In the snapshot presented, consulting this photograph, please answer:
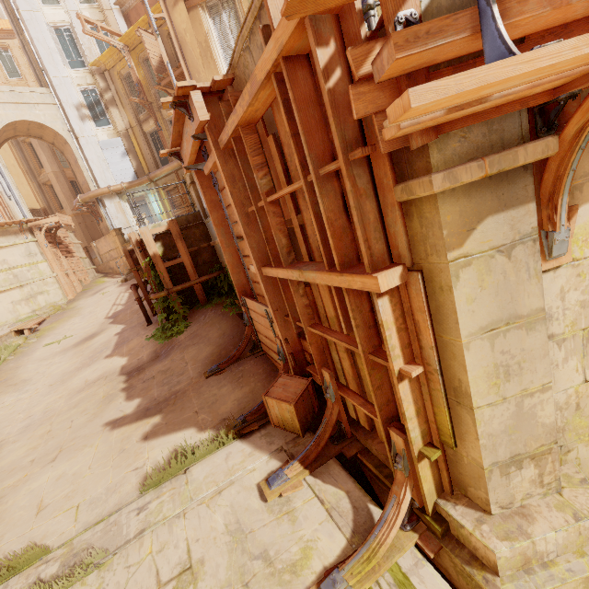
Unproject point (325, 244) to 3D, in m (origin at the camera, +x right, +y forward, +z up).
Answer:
(0.29, 2.81, 0.48)

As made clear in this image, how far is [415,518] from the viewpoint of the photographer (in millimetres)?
3094

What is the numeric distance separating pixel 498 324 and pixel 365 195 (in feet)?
4.53

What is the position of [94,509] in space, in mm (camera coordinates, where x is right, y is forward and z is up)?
(-2867, 4219, -3078)

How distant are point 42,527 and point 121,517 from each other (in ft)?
4.29

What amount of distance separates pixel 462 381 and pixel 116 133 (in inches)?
1089

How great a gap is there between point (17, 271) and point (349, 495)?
20429mm

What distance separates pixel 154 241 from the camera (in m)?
8.37

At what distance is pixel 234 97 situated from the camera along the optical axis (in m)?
3.34

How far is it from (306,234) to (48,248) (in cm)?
2016

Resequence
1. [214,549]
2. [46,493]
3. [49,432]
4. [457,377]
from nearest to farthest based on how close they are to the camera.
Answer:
[457,377], [214,549], [46,493], [49,432]

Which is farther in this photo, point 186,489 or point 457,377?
point 186,489

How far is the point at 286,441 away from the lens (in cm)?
441

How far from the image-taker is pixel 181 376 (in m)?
6.74

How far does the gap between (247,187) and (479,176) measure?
282cm

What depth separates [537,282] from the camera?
2156 millimetres

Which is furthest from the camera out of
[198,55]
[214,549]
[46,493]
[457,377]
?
[198,55]

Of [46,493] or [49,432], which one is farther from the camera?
[49,432]

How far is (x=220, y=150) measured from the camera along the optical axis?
411 centimetres

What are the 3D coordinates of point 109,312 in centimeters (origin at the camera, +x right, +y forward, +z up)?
(-864, 1373, -84)

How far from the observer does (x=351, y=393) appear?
3820mm

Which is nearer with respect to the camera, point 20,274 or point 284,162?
point 284,162

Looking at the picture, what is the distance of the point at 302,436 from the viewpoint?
432 centimetres
